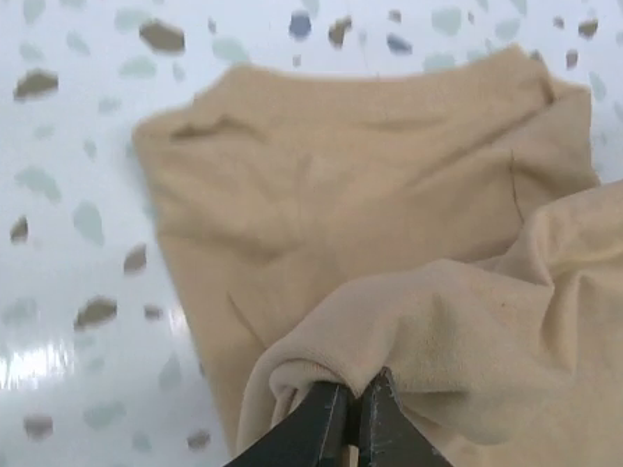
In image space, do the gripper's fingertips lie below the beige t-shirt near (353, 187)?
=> Yes.
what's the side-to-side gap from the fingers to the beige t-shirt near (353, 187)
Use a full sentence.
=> Relative to the jaws, the side-to-side position of the beige t-shirt near (353, 187) is 0.010m to the left.
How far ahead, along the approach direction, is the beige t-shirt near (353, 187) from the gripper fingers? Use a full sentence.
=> Only counting the approach direction, the beige t-shirt near (353, 187) is forward of the fingertip plane by 0.150m.
